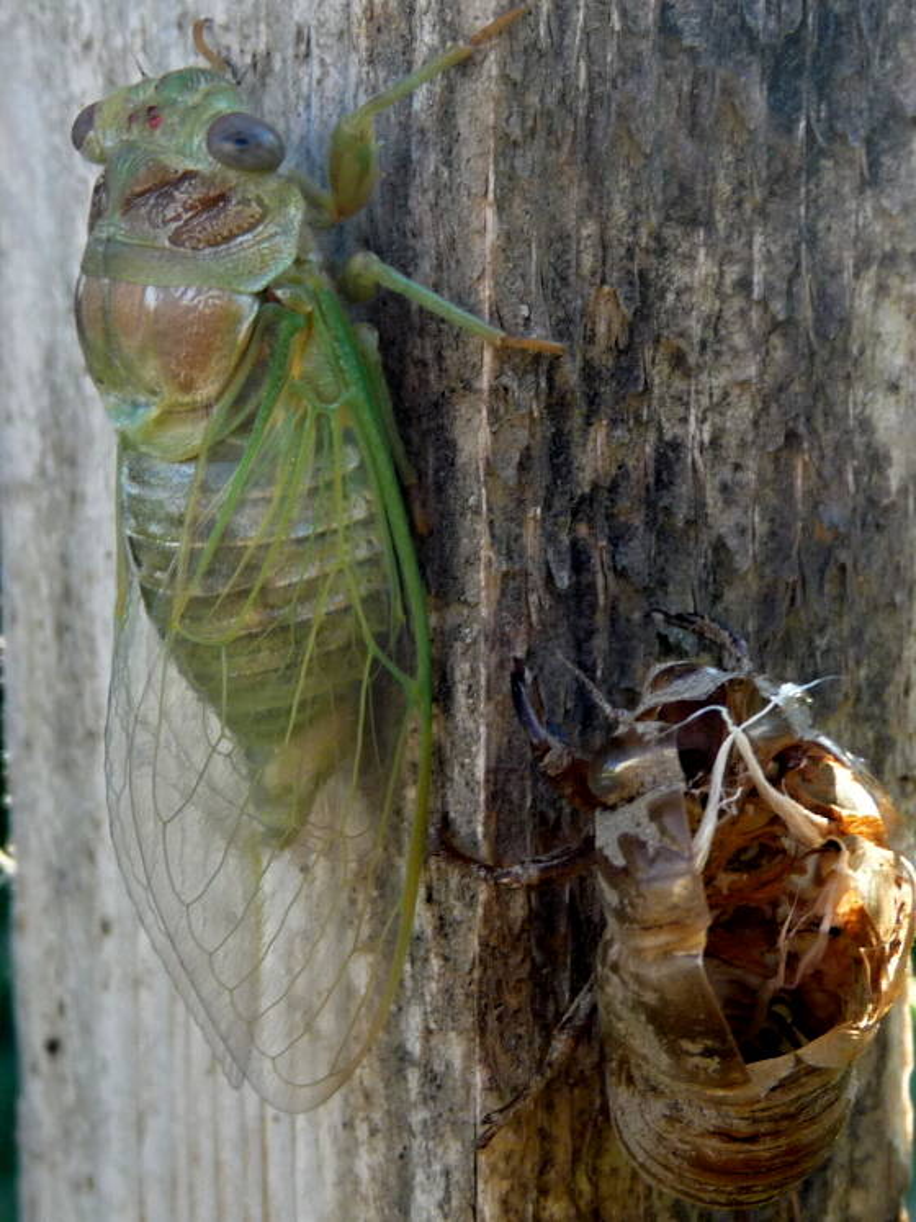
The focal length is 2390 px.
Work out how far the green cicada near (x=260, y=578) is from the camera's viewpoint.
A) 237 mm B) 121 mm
B) 121 mm
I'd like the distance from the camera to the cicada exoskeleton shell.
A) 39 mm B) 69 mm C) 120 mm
C) 120 mm
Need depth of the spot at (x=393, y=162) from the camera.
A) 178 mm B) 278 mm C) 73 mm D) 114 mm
D) 114 mm
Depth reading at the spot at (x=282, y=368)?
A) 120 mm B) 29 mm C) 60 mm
A) 120 mm
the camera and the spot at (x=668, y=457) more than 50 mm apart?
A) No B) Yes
B) Yes
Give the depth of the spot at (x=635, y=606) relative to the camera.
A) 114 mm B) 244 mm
A) 114 mm
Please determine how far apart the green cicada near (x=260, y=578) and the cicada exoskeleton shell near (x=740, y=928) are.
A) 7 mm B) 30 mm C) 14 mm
B) 30 mm
